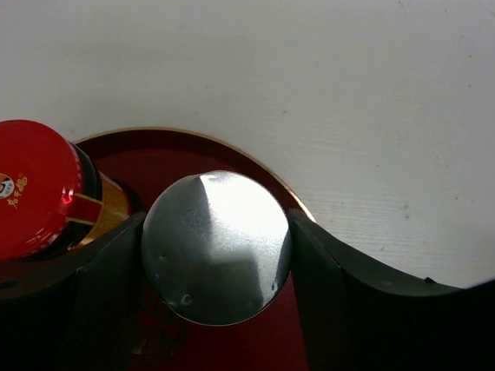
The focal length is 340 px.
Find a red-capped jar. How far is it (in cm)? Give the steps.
Pixel: (30, 197)
Edges: (40, 123), (40, 258)
Apparent size = 258 - 123 = 135 px
True size ≈ 6.3 cm
Distance from the camera = focal length × true size / apparent size = 340 × 6.3 / 135 = 15.9 cm
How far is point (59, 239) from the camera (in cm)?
15.7
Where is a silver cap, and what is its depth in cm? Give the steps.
Pixel: (215, 237)
Edges: (216, 171), (216, 325)
Apparent size = 325 - 171 = 154 px
True size ≈ 5.2 cm
Distance from the camera = focal length × true size / apparent size = 340 × 5.2 / 154 = 11.5 cm
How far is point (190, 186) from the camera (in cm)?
11.9
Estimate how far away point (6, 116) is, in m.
0.31
